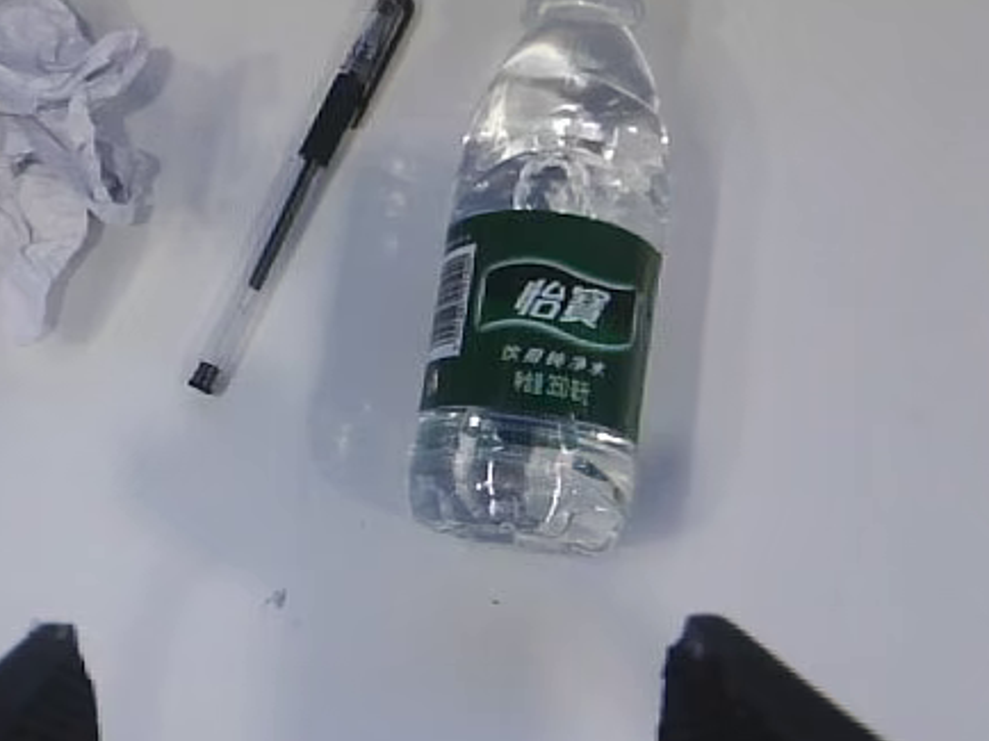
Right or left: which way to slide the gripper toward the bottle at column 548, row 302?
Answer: Right
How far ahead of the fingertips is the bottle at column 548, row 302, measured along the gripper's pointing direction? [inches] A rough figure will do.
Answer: 7 in
